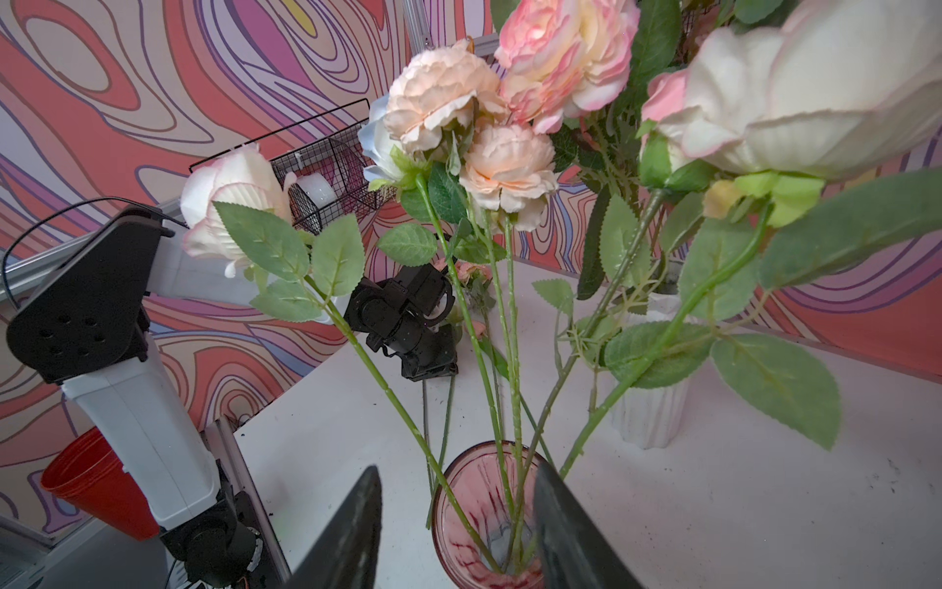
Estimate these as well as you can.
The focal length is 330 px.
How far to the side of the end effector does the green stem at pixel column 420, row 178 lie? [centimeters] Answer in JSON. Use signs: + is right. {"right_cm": -2.2}
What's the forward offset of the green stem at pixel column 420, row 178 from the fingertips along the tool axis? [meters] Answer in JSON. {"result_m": 0.209}
